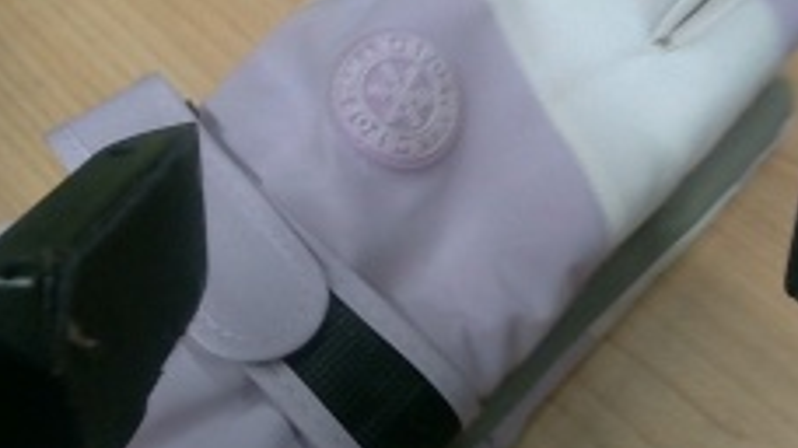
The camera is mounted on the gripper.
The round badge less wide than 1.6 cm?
No

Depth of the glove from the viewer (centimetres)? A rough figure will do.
Looking through the camera, the glove is about 16 cm away.

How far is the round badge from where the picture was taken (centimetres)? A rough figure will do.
In this image, the depth of the round badge is roughly 16 cm.

